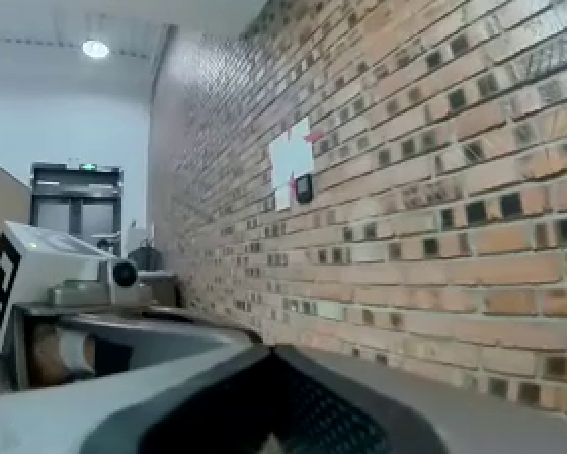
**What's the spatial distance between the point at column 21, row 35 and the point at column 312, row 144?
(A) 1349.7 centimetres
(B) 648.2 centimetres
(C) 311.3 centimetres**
(B)

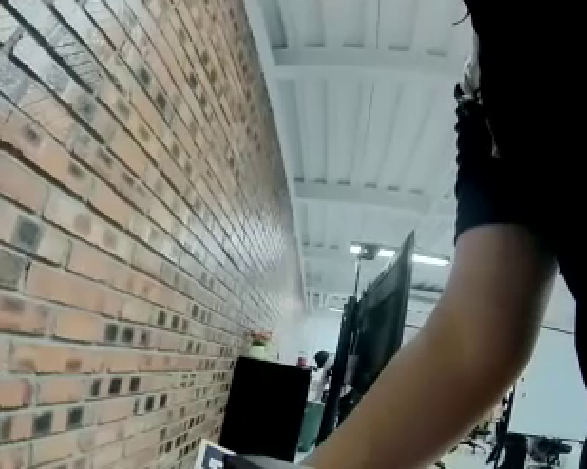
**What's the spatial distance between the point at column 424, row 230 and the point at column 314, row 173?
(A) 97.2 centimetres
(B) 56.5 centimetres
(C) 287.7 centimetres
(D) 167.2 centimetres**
(D)

